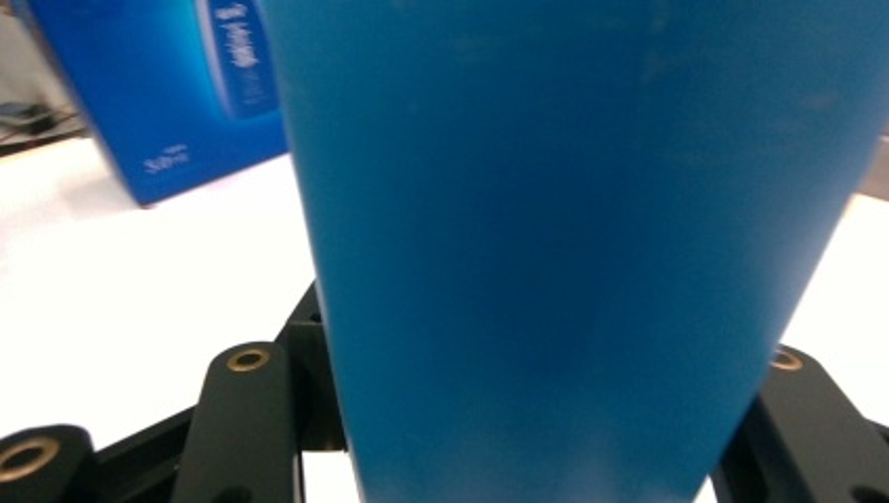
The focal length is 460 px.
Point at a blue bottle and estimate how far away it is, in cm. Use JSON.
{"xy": [581, 162], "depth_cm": 3.8}
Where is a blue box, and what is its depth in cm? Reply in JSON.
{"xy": [162, 61], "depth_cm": 35.3}
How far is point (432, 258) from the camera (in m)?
0.04
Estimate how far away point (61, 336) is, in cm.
27.1
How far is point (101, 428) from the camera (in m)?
0.22
